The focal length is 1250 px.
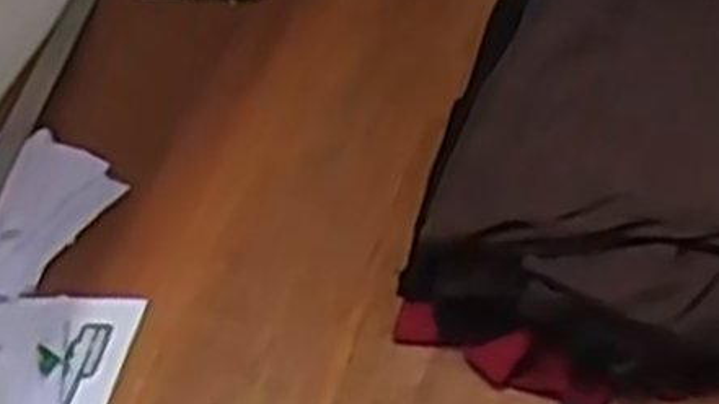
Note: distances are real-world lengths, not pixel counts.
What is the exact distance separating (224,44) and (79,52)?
5.52 inches

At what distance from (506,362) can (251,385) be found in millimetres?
182

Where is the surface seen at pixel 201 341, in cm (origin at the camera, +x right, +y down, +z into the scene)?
(-11.5, 10.2, 95.4)

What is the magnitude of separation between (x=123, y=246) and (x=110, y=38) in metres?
0.282

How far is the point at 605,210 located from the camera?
0.812 m

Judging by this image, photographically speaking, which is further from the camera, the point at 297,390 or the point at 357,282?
the point at 357,282

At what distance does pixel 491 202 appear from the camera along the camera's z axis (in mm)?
862

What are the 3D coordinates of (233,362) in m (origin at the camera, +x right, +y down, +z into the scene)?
(-0.089, 0.115, 0.927)

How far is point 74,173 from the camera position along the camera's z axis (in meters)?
1.089

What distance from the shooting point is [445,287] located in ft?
2.906

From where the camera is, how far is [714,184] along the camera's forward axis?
0.844 m

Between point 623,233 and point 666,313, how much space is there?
0.059m

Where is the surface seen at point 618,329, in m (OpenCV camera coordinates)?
(0.168, 0.084, 0.803)

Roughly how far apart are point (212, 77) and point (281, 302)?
1.095 feet

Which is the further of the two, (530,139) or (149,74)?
(149,74)

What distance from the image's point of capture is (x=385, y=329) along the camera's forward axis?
0.937 m

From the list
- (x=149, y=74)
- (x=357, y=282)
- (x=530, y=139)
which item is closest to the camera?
(x=530, y=139)

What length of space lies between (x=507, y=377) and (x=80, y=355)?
0.328 meters

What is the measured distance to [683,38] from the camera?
0.956 m

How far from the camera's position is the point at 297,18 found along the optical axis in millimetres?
1282

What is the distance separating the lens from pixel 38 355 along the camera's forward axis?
98.3 centimetres

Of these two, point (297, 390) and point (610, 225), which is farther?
point (297, 390)

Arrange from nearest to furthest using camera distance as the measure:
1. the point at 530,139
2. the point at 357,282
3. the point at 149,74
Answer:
the point at 530,139 < the point at 357,282 < the point at 149,74
